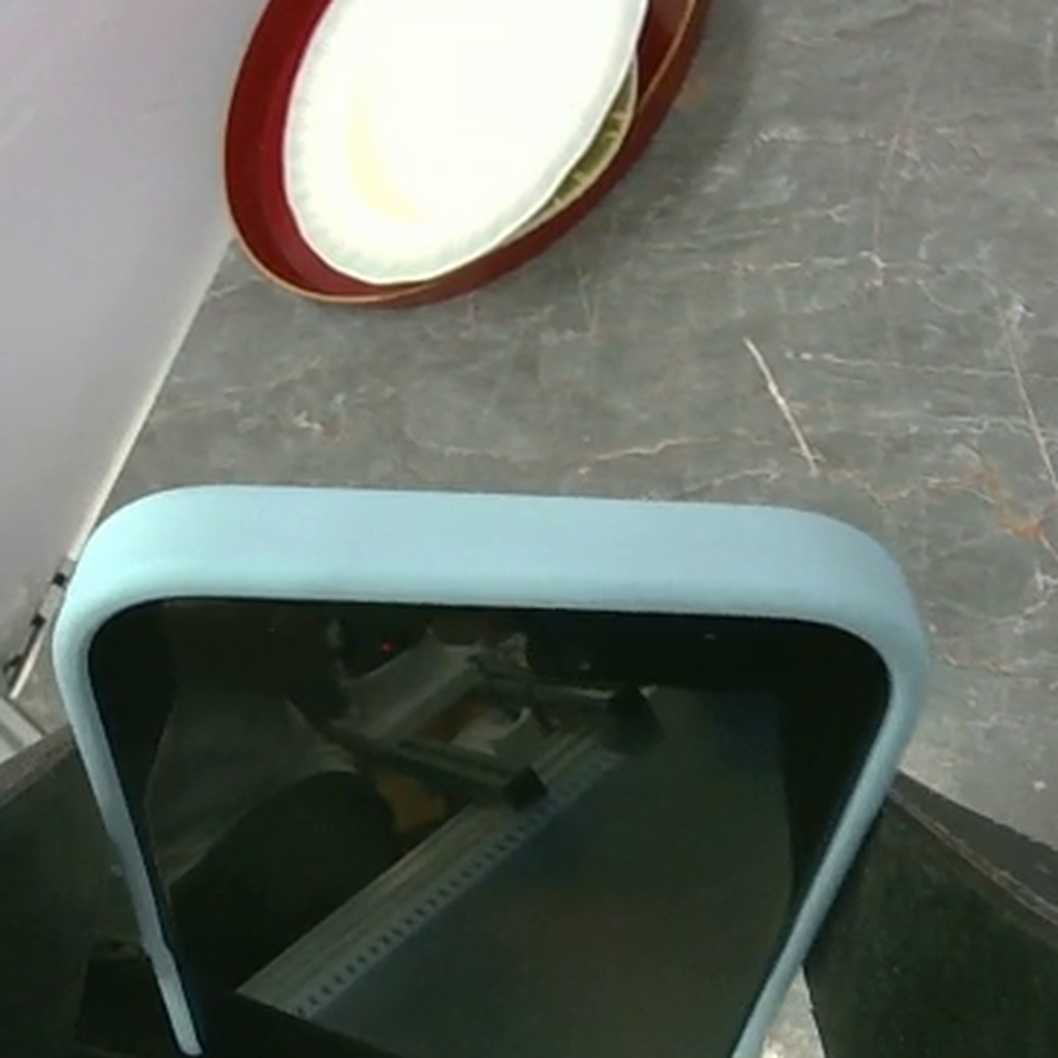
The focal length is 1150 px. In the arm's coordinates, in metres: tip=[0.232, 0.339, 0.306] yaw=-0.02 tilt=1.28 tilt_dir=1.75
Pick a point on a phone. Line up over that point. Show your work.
Phone: at (498, 787)
Going straight down, the gripper lands at: (442, 746)
Offset right in the picture ≈ 0.021 m
Offset up in the picture ≈ -0.011 m
Picture right, in the arm's axes = (cos(yaw), sin(yaw)) = (cos(-0.02), sin(-0.02)) = (1.000, -0.020)
Picture up, in the arm's axes = (-sin(yaw), cos(yaw)) = (0.020, 1.000)
Move = offset right · picture right + offset up · picture up = 0.021 · (1.000, -0.020) + (-0.011) · (0.020, 1.000) = (0.021, -0.011) m
New position = tip + move = (0.232, 0.339) + (0.021, -0.011) = (0.253, 0.328) m
Distance to move = √(0.021² + (-0.011)²) = 0.024 m
Lined up before moving (within 0.02 m)? 0.024 ≥ 0.02, so no
